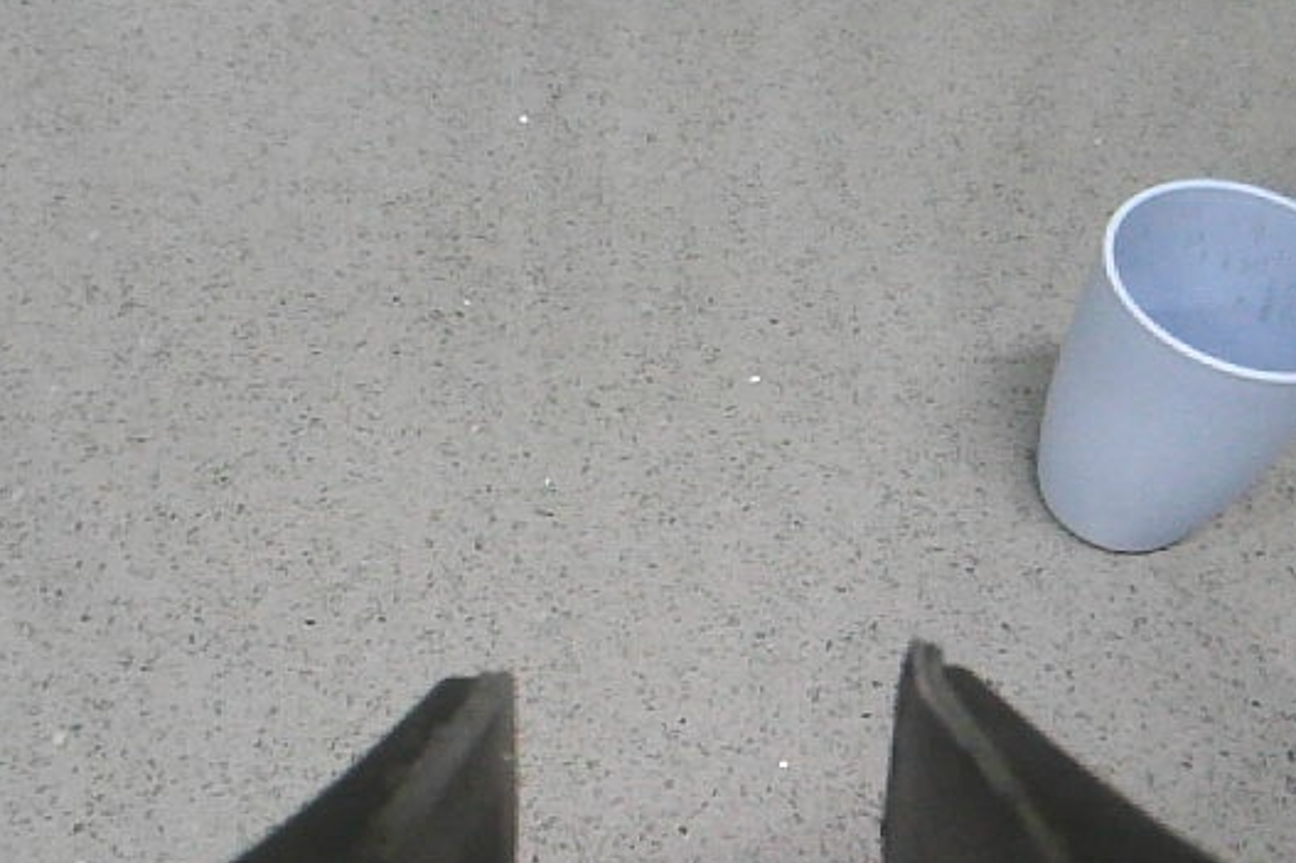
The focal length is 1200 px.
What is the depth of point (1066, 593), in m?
0.394
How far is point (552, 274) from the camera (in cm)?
46.3
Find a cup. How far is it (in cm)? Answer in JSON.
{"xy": [1233, 306], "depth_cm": 38.2}
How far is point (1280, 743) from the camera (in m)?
0.369
